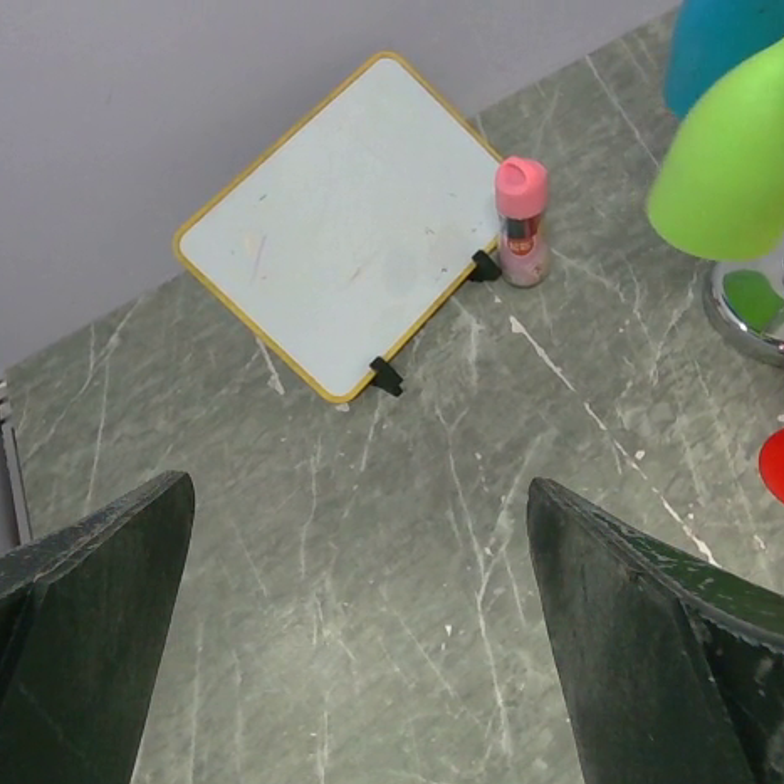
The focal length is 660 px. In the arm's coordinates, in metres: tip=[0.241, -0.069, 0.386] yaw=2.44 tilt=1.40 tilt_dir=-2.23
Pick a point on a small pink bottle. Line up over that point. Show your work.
Small pink bottle: at (521, 177)
Where the gripper would land: (491, 693)
Error right in the image ~ 0.065 m
Error up in the image ~ 0.365 m
Image right, in the arm's axes = (cos(yaw), sin(yaw)) = (cos(2.44), sin(2.44)) = (-0.764, 0.645)
Image up, in the arm's axes = (-sin(yaw), cos(yaw)) = (-0.645, -0.764)
Move = error right * image right + error up * image up = 0.065 * (-0.764, 0.645) + 0.365 * (-0.645, -0.764) = (-0.285, -0.237) m
Target = tip + move = (0.241, -0.069) + (-0.285, -0.237) = (-0.044, -0.306) m
Distance to move = sqrt((-0.285)**2 + (-0.237)**2) = 0.371 m
Already lined up (within 0.02 m)? 0.371 >= 0.02, so no
